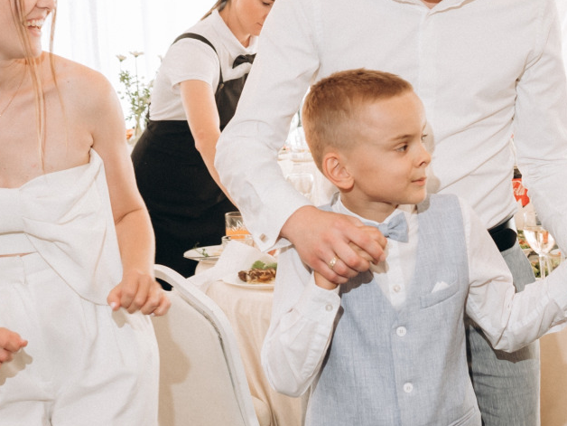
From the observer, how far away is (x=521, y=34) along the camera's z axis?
1910mm

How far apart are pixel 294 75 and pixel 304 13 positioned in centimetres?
10

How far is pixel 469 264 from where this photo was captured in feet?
5.83

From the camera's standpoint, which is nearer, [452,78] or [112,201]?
[452,78]

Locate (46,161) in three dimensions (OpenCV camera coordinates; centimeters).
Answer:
(-43, -9, 213)

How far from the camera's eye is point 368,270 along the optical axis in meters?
1.70

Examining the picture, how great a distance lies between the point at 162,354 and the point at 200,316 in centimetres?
26

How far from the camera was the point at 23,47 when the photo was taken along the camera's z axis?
2.07 m

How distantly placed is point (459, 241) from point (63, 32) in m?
7.31

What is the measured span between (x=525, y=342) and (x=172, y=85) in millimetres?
2064

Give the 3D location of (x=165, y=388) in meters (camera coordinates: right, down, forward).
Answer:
(-0.26, 0.39, 2.62)

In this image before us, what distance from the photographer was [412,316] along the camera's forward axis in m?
1.74

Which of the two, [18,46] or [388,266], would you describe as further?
[18,46]

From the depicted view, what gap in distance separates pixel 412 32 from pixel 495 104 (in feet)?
0.63

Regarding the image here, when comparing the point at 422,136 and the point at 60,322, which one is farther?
the point at 60,322

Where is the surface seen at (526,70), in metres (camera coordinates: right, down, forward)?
(0.42, -0.25, 1.96)

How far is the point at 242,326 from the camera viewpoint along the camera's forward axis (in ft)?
10.1

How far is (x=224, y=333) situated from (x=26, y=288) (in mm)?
430

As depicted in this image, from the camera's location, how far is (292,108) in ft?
6.38

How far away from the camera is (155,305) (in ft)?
6.86

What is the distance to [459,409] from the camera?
5.88 ft
